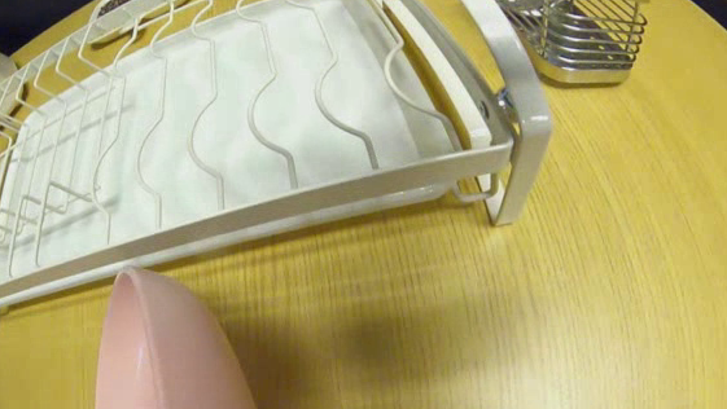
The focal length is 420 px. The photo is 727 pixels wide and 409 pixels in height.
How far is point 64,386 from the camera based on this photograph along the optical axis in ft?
0.646

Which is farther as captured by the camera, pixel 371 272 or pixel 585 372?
pixel 371 272

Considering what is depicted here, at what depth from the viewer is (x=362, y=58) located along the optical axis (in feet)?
0.878

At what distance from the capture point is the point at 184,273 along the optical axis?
0.227m

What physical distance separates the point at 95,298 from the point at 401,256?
0.194 m

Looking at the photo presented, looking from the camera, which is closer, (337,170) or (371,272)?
(371,272)

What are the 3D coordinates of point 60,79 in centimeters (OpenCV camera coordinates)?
(-33.1, -19.7, 39.3)

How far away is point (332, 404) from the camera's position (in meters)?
0.172

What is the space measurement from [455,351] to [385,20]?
235 millimetres

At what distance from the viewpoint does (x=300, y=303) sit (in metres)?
0.200

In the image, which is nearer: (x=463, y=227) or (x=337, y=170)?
(x=463, y=227)

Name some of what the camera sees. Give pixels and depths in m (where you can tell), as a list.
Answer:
- desk (574, 338): 0.162 m
- metal wire basket (568, 8)
- dish rack (211, 144): 0.260 m

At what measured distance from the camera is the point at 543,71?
0.747ft

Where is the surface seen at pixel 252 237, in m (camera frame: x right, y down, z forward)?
(-0.059, 0.019, 0.218)

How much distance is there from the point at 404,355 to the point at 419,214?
3.01 inches

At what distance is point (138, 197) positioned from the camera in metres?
0.254

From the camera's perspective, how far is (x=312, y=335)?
19.1 centimetres

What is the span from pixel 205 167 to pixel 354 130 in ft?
0.303
